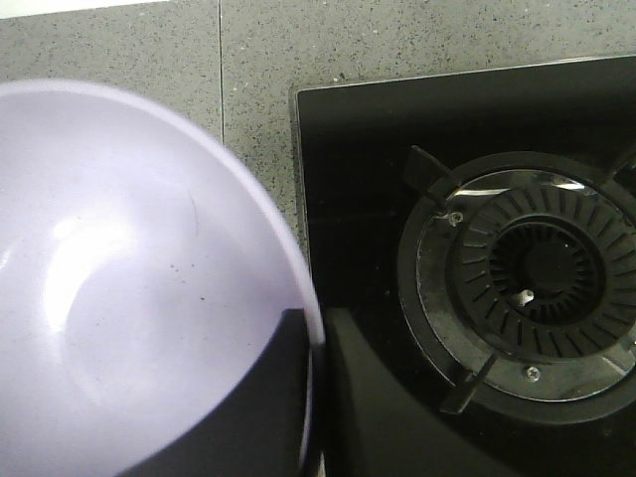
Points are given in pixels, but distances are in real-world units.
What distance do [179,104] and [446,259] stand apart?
0.811ft

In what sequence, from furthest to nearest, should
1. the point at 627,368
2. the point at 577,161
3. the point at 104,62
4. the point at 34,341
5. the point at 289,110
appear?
the point at 104,62 → the point at 289,110 → the point at 577,161 → the point at 627,368 → the point at 34,341

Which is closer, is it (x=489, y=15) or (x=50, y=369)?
(x=50, y=369)

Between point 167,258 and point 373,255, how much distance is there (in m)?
0.215

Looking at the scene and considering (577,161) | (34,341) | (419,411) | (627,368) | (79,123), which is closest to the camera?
(419,411)

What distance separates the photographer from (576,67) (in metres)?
0.384

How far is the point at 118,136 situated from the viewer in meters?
0.132

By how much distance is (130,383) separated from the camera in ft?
0.490

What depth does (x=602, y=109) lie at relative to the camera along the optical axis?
1.200ft

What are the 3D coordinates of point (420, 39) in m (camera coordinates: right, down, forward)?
(0.086, -0.153, 0.414)

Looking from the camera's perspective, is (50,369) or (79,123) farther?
(50,369)

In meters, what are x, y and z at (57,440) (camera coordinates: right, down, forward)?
(-0.076, 0.063, 0.143)

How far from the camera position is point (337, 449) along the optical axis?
0.080 metres

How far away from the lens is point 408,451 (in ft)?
0.208

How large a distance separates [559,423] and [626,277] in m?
0.095

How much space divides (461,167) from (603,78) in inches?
5.46

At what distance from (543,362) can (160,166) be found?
0.249 meters

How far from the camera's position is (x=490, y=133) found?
1.208ft

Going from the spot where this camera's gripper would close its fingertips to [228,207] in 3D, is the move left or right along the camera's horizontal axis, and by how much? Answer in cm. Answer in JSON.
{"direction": "left", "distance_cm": 2.5}

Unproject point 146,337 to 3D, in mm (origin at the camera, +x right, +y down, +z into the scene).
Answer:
(-52, 35, 149)

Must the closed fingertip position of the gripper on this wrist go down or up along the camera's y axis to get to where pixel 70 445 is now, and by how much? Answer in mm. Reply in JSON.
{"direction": "down", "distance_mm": 35}

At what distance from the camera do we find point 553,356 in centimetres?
27.8

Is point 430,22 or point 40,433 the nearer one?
point 40,433

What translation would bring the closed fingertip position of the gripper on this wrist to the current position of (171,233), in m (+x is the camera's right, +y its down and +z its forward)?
(-0.043, -0.027, 0.025)

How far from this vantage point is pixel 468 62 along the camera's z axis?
15.82 inches

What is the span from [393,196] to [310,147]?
75 millimetres

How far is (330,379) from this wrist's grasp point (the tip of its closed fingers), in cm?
2.8
